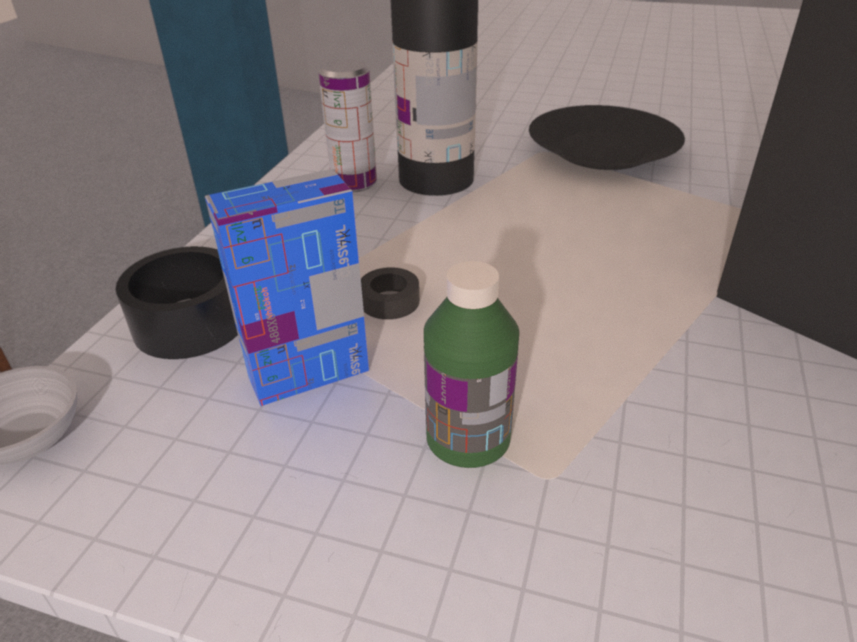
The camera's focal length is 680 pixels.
width of the bottle at pixel x=470, y=369 in scene = 5.6 centimeters
estimated width of the box at pixel x=293, y=281 = 8.8 centimeters
